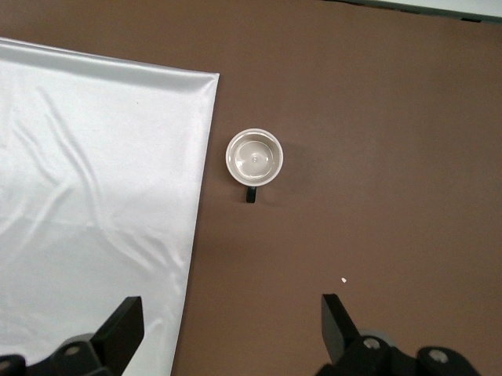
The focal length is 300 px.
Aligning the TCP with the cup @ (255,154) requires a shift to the right.
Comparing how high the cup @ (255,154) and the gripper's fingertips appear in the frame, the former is higher.
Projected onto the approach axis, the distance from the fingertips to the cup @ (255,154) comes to 0.429 meters.
